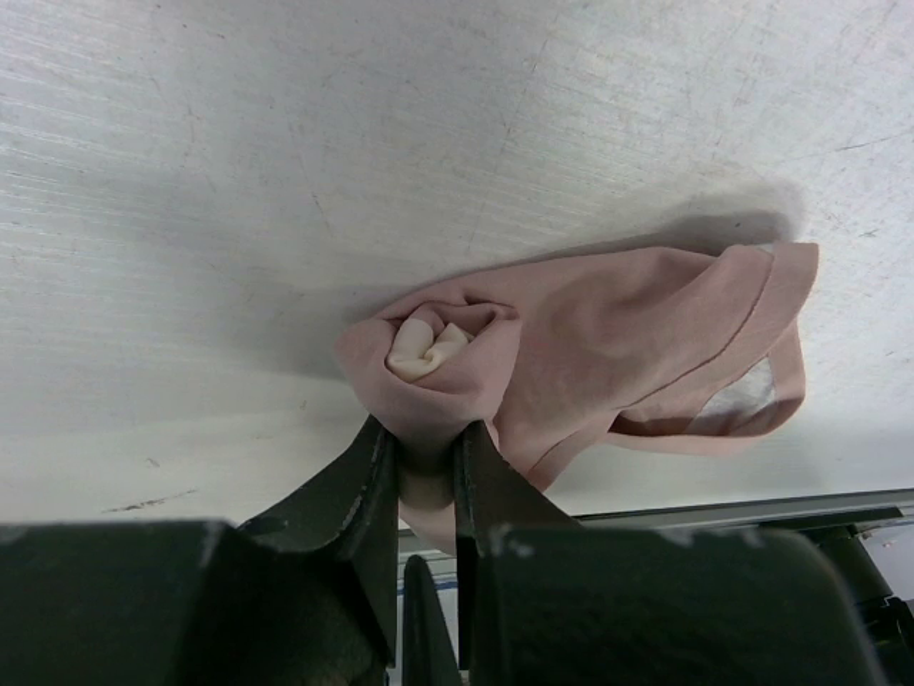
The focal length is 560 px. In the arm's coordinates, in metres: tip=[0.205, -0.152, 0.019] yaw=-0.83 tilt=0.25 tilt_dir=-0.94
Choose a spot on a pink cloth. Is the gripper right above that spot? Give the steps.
Pink cloth: at (623, 349)
Going straight down, the gripper lands at: (435, 414)
Gap right in the picture: about 0.047 m
Gap up in the picture: about 0.019 m
Picture right, in the arm's axes = (cos(yaw), sin(yaw)) = (cos(-0.83), sin(-0.83)) = (0.675, -0.738)
Picture up, in the arm's axes = (-sin(yaw), cos(yaw)) = (0.738, 0.675)
Move = gap right * picture right + gap up * picture up = 0.047 * (0.675, -0.738) + 0.019 * (0.738, 0.675) = (0.046, -0.022) m
Goal = tip + move = (0.205, -0.152) + (0.046, -0.022) = (0.251, -0.174) m
Length of the move = sqrt(0.046^2 + (-0.022)^2) = 0.051 m
Lined up (within 0.02 m)? 0.051 >= 0.02, so no
